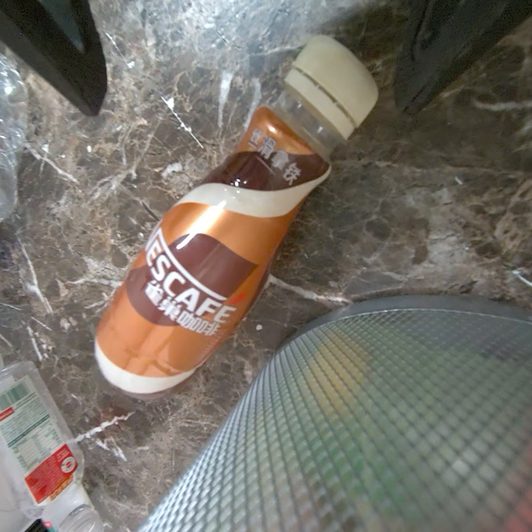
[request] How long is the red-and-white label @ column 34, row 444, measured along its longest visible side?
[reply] 113 mm
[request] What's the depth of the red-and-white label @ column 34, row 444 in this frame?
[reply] 289 mm
